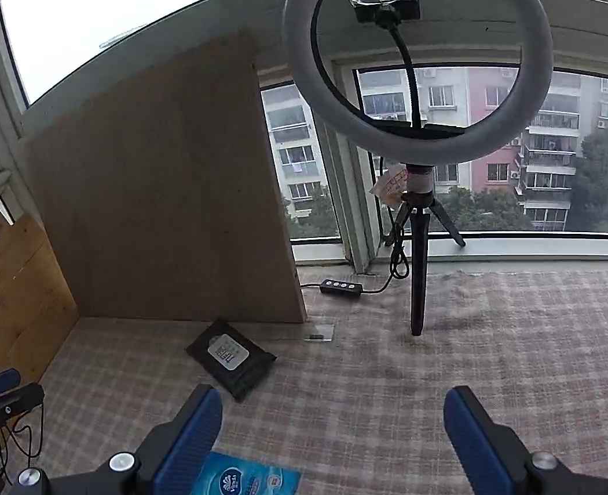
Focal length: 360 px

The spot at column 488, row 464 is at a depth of 7 centimetres.
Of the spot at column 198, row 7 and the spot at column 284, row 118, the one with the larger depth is the spot at column 284, row 118.
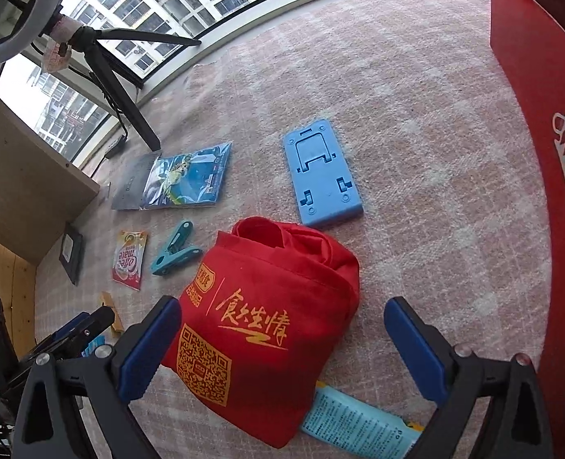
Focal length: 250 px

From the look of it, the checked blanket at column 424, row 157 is 13 centimetres from the camera.
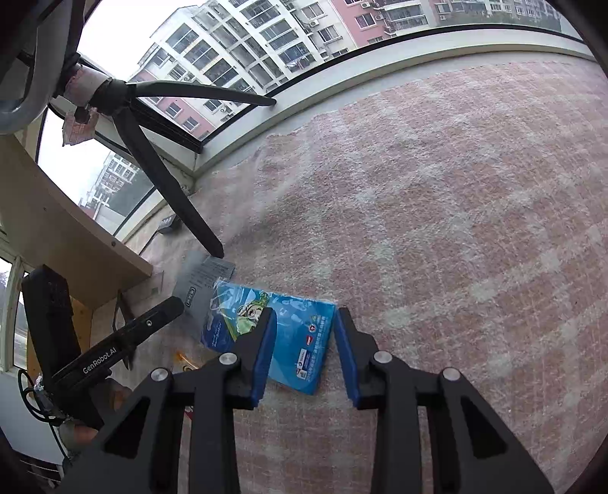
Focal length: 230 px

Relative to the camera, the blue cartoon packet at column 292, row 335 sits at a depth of 13 centimetres.
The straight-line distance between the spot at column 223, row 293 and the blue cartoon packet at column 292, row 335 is 7 centimetres.
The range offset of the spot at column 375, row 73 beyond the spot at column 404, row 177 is 5 centimetres.
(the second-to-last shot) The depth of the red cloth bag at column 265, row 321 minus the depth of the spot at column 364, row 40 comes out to -8 centimetres.
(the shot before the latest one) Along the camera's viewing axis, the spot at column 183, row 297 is 13 centimetres out.
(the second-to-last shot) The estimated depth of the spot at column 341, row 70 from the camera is 18 centimetres.
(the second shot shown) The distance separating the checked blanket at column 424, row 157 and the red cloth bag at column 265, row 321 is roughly 13 centimetres.
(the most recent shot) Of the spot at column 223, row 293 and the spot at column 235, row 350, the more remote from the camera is the spot at column 223, row 293.
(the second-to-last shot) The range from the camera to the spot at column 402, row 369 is 11 centimetres.
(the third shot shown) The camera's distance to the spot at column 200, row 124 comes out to 27 centimetres.
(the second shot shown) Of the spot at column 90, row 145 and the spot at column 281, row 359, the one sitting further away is the spot at column 90, row 145.
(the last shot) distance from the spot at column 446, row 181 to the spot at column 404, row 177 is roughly 3 centimetres
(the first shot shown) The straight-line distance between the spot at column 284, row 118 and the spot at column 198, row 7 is 22 centimetres.
